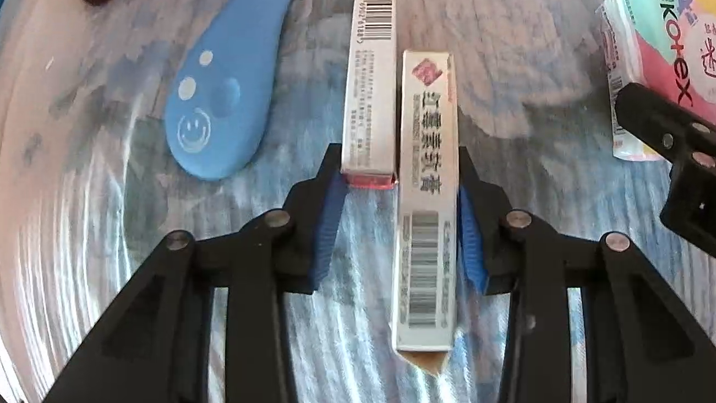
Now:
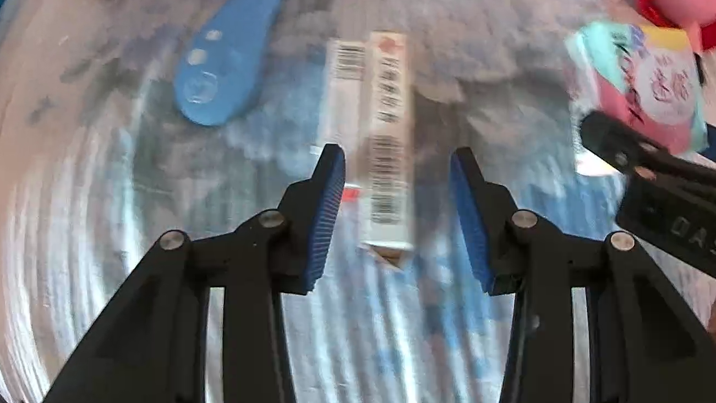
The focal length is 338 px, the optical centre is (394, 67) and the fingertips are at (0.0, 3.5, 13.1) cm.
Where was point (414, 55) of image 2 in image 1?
[468, 72]
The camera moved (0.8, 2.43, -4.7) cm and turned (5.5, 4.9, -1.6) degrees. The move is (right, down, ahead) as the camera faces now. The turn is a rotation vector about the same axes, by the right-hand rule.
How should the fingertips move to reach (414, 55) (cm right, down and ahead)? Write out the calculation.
Match in image 1: (468, 72)
Lens distortion: small
Corrected for the turn = (468, 72) rotated by (-5.5, -4.9, 1.6) degrees = (438, 106)
Parallax in y = 106 - 55 = 51 px
Pixels from centre = 106 - 67 = 39 px
Depth = (focal length · move down - pixels from centre · move ahead) / parallax = (338 · 2.43 - 39 · (-4.7)) / 51 = (821.34 - (-183.3)) / 51 = 1004.64 / 51 = 19.7 cm
Right of the camera = (x - centre x) · depth / focal length = (414 - 394) · 19.7 / 338 = 1.2 cm
Down from the camera = (y - centre y) · depth / focal length = (55 - 67) · 19.7 / 338 = -0.7 cm
From the fingertips = (right, down, depth) - fingertips = (1.2, -0.7, 19.7) - (0.0, 3.5, 13.1) = (1.2, -4.2, 6.6) cm
Between the fingers? no
